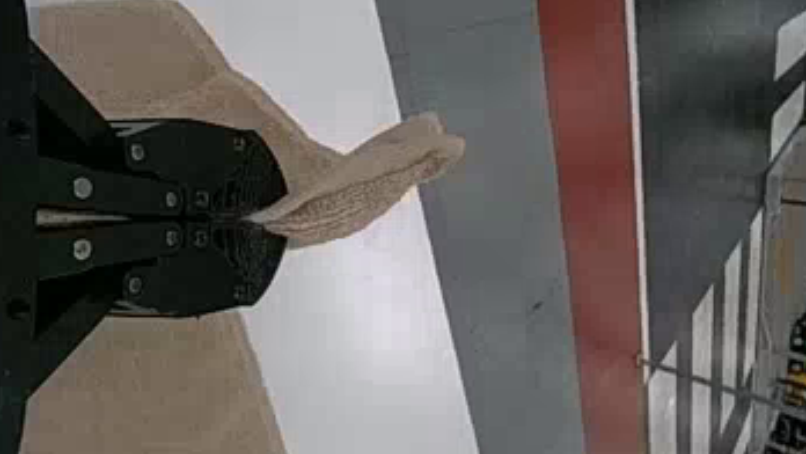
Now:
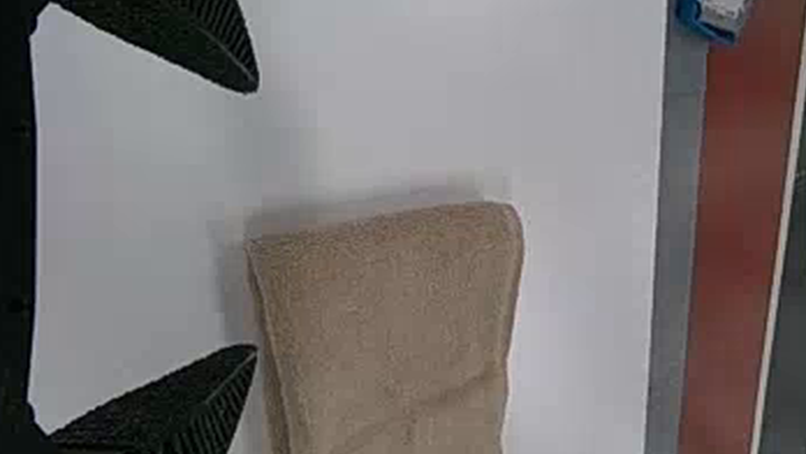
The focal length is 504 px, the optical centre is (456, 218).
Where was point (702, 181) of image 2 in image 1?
[552, 100]
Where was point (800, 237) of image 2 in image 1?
[652, 140]
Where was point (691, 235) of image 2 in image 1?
[550, 152]
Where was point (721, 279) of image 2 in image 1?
[586, 189]
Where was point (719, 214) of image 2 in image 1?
[573, 129]
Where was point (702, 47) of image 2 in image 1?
out of view
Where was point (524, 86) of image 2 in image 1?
out of view
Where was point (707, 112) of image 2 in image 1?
[543, 32]
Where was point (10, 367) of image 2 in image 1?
on the gripper
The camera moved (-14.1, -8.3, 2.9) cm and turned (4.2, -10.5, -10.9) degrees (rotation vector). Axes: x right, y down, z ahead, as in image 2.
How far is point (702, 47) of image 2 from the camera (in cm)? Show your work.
Match in image 1: out of view, so can't triangulate
Depth ≈ 192.1 cm
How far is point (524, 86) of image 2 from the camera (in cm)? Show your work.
Match in image 1: out of view, so can't triangulate
Depth ≈ 36.3 cm
